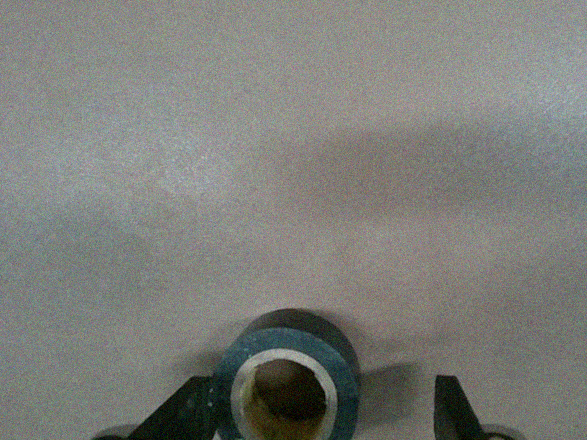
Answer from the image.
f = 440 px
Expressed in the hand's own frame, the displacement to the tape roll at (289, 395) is 12 millimetres to the left, 7 millimetres up and 4 millimetres back.
